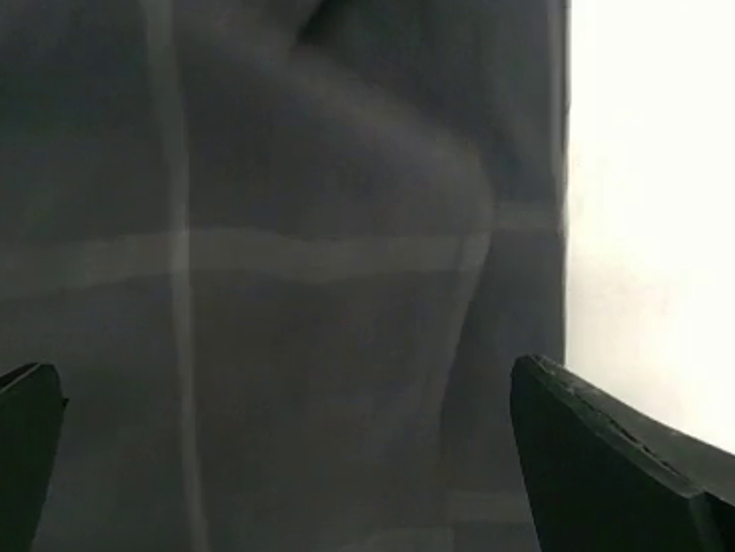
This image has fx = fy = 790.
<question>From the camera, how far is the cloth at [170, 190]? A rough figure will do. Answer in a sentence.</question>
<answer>The cloth at [170, 190] sits 184 mm from the camera.</answer>
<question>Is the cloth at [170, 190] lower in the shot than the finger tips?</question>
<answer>No.</answer>
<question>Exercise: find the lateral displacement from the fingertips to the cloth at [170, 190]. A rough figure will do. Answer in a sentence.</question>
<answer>The TCP must translate sideways to align with the cloth at [170, 190], by 28 mm left.</answer>
